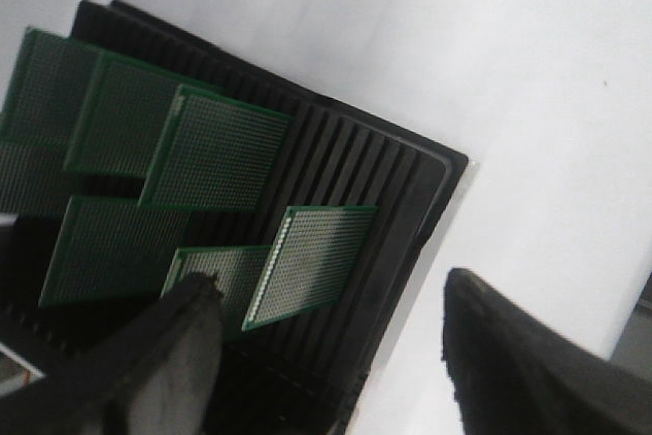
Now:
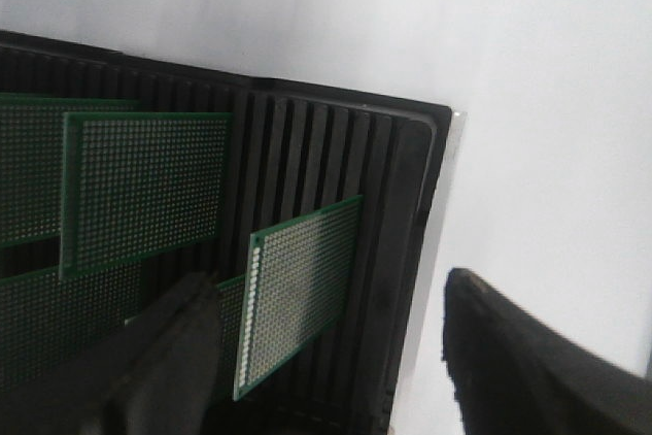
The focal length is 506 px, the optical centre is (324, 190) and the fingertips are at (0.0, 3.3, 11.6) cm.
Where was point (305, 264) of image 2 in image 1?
[320, 245]
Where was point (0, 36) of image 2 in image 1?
[131, 11]
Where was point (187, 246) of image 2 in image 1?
[230, 212]
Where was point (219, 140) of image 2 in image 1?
[278, 136]
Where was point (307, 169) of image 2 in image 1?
[340, 176]
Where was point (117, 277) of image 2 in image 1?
[174, 219]
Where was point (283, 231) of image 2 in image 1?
[311, 212]
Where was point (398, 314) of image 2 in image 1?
[383, 313]
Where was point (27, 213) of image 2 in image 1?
[121, 154]
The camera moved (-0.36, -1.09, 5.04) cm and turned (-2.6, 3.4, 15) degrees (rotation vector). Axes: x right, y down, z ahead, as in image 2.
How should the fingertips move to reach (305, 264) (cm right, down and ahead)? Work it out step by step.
Same point in image 1: (320, 245)
Lens distortion: small
Corrected for the turn = (320, 245) rotated by (2.6, -3.4, -15) degrees = (302, 225)
Disparity in y = 225 − 264 = -39 px
Pixels from centre = 225 − 190 = 35 px
Depth = (focal length × move down − pixels from centre × move ahead) ÷ disparity = (506 × (-1.09) − 35 × 5.04) ÷ (-39) = (-551.54 − 176.4) ÷ (-39) = -727.94 ÷ (-39) = 18.7 cm
Right of the camera = (x − centre x) × depth ÷ focal length = (305 − 324) × 18.7 ÷ 506 = -0.7 cm
Down from the camera = (y − centre y) × depth ÷ focal length = (264 − 190) × 18.7 ÷ 506 = 2.7 cm
Offset = (right, down, depth) − fingertips = (-0.7, 2.7, 18.7) − (0.0, 3.3, 11.6) = (-0.7, -0.6, 7.1) cm
Between the fingers? no
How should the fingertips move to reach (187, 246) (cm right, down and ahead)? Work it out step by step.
Same point in image 1: (230, 212)
Lens distortion: small
Corrected for the turn = (230, 212) rotated by (2.6, -3.4, -15) degrees = (205, 217)
Disparity in y = 217 − 246 = -29 px
Pixels from centre = 217 − 190 = 27 px
Depth = (focal length × move down − pixels from centre × move ahead) ÷ disparity = (506 × (-1.09) − 27 × 5.04) ÷ (-29) = (-551.54 − 136.08) ÷ (-29) = -687.62 ÷ (-29) = 23.7 cm
Right of the camera = (x − centre x) × depth ÷ focal length = (187 − 324) × 23.7 ÷ 506 = -6.4 cm
Down from the camera = (y − centre y) × depth ÷ focal length = (246 − 190) × 23.7 ÷ 506 = 2.6 cm
Offset = (right, down, depth) − fingertips = (-6.4, 2.6, 23.7) − (0.0, 3.3, 11.6) = (-6.4, -0.7, 12.1) cm
Between the fingers? no
